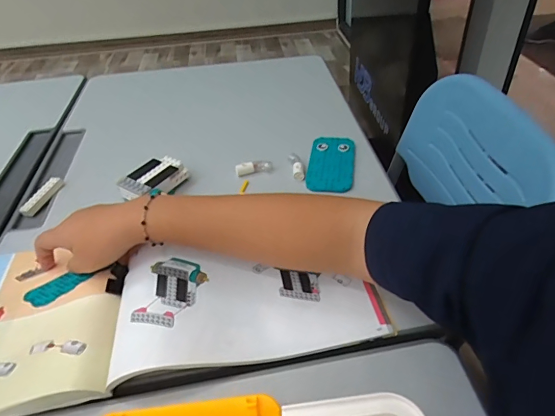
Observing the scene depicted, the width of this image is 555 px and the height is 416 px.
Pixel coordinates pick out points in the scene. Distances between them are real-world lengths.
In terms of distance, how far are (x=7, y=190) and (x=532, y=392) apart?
0.67 meters

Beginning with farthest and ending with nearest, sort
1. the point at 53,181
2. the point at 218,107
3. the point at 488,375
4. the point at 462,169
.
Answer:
the point at 218,107 → the point at 462,169 → the point at 53,181 → the point at 488,375

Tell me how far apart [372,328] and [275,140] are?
1.780 ft

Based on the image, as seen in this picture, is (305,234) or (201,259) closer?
(305,234)

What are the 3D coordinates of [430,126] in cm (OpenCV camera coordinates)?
(29.0, -15.5, 72.8)

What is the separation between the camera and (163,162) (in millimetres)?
556

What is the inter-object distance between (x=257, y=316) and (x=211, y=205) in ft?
0.38

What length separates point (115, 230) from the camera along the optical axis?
1.260 ft

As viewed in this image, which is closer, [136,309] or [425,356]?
[425,356]

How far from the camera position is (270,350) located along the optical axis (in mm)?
354

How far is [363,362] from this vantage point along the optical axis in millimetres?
346

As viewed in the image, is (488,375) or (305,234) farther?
(305,234)

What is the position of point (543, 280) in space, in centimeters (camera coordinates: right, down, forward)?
(15.6, 4.3, 21.9)

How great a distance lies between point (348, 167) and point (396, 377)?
0.996ft

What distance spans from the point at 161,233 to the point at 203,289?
6.9cm

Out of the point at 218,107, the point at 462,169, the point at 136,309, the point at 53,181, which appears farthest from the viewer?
the point at 218,107

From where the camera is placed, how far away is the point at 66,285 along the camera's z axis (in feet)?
1.42

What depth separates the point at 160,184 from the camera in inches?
20.90

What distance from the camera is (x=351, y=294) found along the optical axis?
398mm

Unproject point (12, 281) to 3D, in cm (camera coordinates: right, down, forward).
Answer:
(-28.1, 7.8, 44.8)

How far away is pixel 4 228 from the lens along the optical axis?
526 mm

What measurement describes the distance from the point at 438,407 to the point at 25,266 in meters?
0.45

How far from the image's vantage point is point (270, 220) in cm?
36.0
